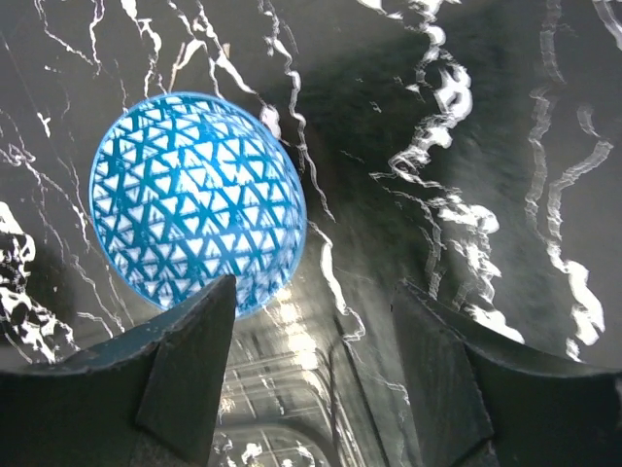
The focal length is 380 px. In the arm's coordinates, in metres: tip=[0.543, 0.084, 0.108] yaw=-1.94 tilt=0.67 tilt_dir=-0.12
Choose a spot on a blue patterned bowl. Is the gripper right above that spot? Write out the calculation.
Blue patterned bowl: at (197, 198)
Where the gripper would land: (342, 234)
Error right in the image ≈ -0.078 m
Error up in the image ≈ 0.025 m
Image right, in the arm's axes = (cos(yaw), sin(yaw)) = (cos(-1.94), sin(-1.94)) = (-0.361, -0.933)
Image up, in the arm's axes = (-sin(yaw), cos(yaw)) = (0.933, -0.361)
Move = error right · image right + error up · image up = -0.078 · (-0.361, -0.933) + 0.025 · (0.933, -0.361) = (0.051, 0.064) m
Target = tip + move = (0.543, 0.084) + (0.051, 0.064) = (0.594, 0.148) m
Length of the move = √(0.051² + 0.064²) = 0.082 m
Lined up (within 0.02 m)? 0.082 ≥ 0.02, so no
